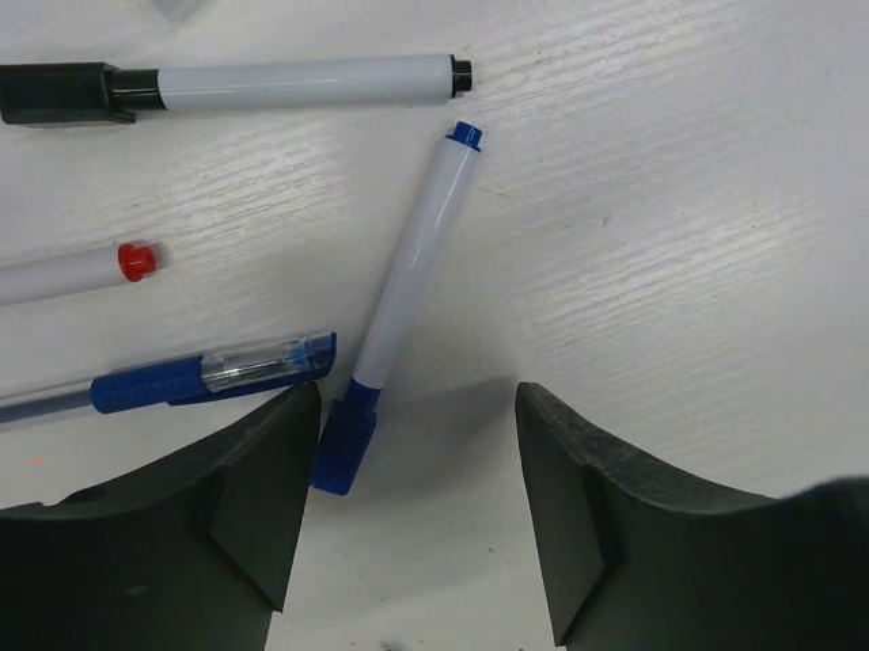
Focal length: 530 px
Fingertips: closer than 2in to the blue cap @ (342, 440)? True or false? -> true
